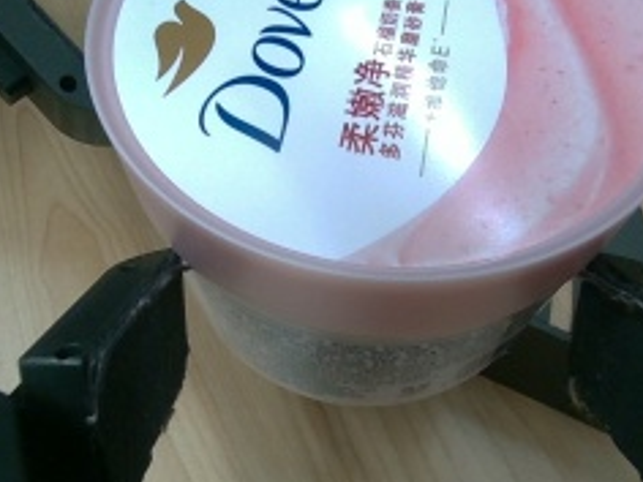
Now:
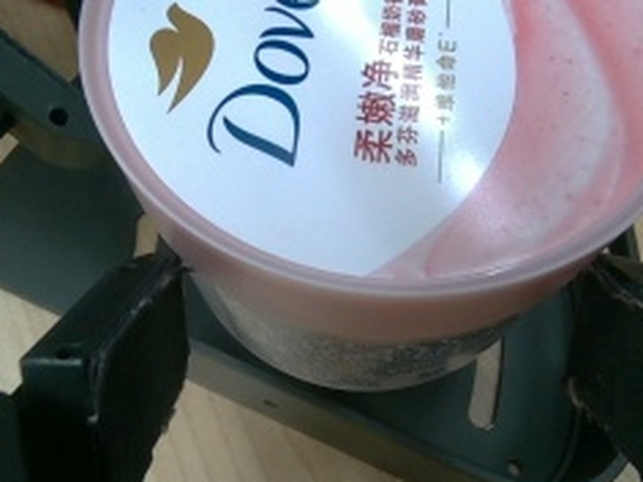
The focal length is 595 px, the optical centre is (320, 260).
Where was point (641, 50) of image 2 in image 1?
moved
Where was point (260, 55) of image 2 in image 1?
moved
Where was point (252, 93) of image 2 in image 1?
moved
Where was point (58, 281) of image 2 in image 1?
hidden
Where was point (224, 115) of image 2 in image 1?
moved
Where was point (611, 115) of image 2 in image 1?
moved
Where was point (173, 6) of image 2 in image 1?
moved
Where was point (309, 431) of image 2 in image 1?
[527, 385]
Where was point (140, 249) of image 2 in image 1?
hidden
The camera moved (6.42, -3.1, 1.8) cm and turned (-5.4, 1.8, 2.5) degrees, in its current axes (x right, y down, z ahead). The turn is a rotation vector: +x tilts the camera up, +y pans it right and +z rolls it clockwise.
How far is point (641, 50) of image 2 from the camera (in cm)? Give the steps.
In image 1: it moved, so can't triangulate
Depth by eye ≈ 7.4 cm
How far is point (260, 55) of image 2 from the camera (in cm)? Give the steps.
In image 1: it moved, so can't triangulate
Depth by eye ≈ 7.6 cm
